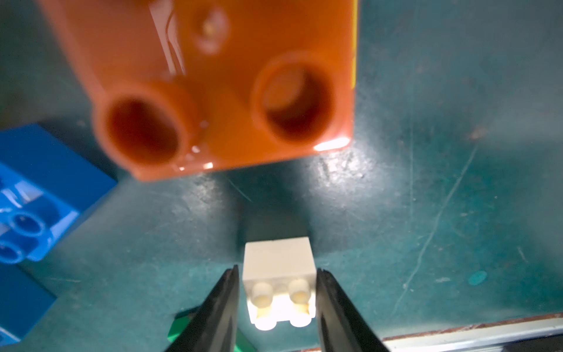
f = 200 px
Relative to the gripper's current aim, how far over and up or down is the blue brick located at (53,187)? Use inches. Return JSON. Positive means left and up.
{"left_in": 2.8, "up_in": 2.2}

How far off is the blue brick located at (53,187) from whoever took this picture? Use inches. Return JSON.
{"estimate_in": 2.4}

